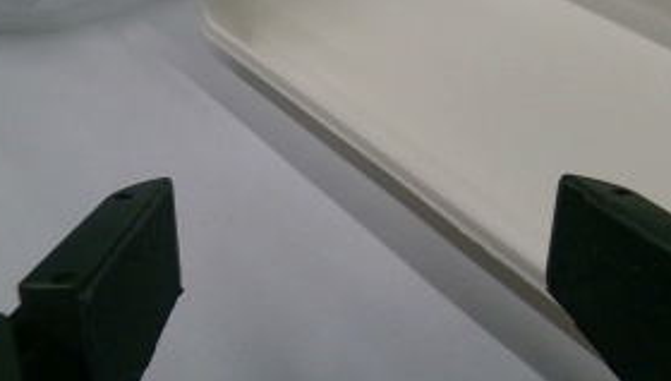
<question>Depth estimate for the spot at pixel <631, 305>, please.</question>
<answer>~8.0 cm.</answer>
<question>need distance the spot at pixel <662, 29> to the spot at pixel <329, 166></question>
<answer>~19.8 cm.</answer>
<question>For this photo, is the spot at pixel <329, 166> or the spot at pixel <221, 375> closer to the camera?</question>
<answer>The spot at pixel <221, 375>.</answer>
<question>In terms of depth, which comes first from the camera: the spot at pixel <662, 29> or the spot at pixel <226, 39>?</question>
<answer>The spot at pixel <226, 39>.</answer>
<question>At what distance from the camera does the spot at pixel <590, 375> appear?</question>
<answer>~17.1 cm.</answer>
<question>More than 10 cm between the camera and the spot at pixel <123, 255>? (yes/no)</question>
<answer>No.</answer>
